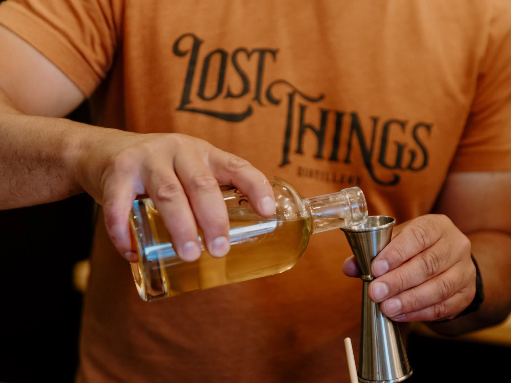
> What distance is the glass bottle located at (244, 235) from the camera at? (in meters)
Approximately 0.710 meters.
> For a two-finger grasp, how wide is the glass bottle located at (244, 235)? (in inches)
The glass bottle located at (244, 235): about 2.6 inches.
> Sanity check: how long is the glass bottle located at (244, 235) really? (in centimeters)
It's 16.9 centimeters long.
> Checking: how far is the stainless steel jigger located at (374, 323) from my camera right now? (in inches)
It's about 28.7 inches away.
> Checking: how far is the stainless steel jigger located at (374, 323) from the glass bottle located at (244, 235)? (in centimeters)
It comes to 11.1 centimeters.
